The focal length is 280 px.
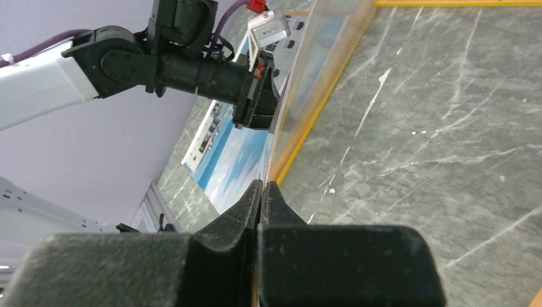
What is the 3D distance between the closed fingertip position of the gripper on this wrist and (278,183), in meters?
0.288

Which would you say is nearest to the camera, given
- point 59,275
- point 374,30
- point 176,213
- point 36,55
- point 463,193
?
point 59,275

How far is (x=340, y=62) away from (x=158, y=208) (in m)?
0.568

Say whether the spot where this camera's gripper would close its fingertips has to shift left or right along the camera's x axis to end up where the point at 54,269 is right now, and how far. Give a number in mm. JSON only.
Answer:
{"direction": "left", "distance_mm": 19}

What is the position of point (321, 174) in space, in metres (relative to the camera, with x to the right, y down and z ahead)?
(0.063, 0.032, 0.387)

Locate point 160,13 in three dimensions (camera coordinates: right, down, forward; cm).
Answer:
(-12.8, -15.4, 30.6)

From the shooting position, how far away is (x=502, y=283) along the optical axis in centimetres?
22.6

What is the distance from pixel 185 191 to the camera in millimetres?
644

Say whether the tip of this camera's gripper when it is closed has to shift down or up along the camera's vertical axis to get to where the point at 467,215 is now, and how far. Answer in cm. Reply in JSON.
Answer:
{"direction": "down", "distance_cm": 4.0}

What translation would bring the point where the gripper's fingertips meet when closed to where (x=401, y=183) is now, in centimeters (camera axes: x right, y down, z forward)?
(14.6, 1.6, 15.8)

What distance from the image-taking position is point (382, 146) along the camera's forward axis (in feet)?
1.102

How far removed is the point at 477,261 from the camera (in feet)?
0.791

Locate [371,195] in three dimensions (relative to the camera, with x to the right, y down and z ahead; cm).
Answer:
(11.3, 5.1, 32.8)

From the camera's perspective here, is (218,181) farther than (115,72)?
Yes

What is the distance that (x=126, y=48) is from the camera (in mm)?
301

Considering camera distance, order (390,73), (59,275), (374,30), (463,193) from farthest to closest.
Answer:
1. (374,30)
2. (390,73)
3. (463,193)
4. (59,275)

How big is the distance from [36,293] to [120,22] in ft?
2.376

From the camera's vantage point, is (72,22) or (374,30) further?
(72,22)

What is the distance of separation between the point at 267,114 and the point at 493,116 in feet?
0.859

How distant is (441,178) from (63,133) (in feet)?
2.417

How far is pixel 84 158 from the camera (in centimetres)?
66.4

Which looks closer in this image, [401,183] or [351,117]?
[401,183]

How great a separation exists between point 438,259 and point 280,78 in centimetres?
37.7

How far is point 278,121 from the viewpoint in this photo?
1.368 ft

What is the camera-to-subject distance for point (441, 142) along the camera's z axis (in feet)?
0.952

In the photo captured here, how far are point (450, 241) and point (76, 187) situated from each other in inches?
30.74

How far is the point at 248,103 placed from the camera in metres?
0.373
